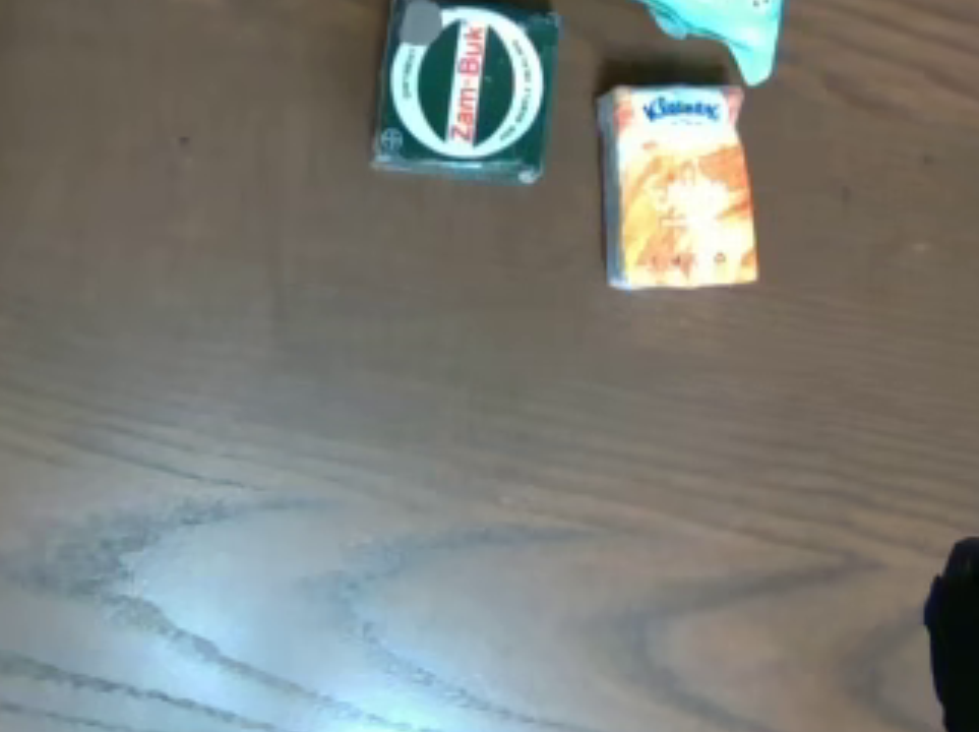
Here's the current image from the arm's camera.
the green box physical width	60 millimetres
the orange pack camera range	357 millimetres
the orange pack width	51 millimetres
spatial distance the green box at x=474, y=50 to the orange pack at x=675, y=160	83 millimetres
